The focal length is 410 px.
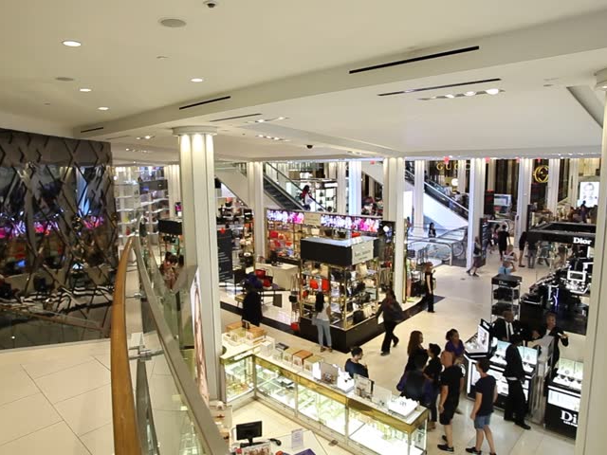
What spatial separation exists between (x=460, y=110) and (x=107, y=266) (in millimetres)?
8156

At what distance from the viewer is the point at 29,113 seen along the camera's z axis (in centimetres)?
649

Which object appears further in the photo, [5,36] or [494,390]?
[494,390]

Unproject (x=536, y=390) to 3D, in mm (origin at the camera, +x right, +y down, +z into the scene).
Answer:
(3788, 2659, 7008)

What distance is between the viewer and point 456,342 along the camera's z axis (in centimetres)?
723

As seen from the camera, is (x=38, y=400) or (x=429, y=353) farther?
(x=429, y=353)

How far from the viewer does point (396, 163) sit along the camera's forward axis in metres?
13.1

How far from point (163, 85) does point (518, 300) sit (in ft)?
34.0

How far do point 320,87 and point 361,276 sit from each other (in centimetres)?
691

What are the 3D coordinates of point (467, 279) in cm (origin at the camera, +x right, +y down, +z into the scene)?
(589, 187, 1537)

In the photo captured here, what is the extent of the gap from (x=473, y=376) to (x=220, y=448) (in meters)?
7.58

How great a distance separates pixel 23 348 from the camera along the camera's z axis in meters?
3.92

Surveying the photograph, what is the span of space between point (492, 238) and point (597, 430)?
17858 mm

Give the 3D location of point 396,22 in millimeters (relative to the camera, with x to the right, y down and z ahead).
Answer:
(641, -1422, 2914)

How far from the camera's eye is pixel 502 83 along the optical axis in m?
3.93

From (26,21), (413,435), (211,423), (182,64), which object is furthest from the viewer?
(413,435)

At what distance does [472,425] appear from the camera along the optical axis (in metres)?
6.74

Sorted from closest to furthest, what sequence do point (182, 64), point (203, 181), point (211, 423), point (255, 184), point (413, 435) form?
point (211, 423) → point (182, 64) → point (413, 435) → point (203, 181) → point (255, 184)

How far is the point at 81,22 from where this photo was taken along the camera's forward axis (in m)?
2.70

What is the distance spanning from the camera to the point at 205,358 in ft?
22.0

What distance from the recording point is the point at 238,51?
138 inches

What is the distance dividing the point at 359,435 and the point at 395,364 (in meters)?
3.13

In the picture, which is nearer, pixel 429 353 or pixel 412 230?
pixel 429 353
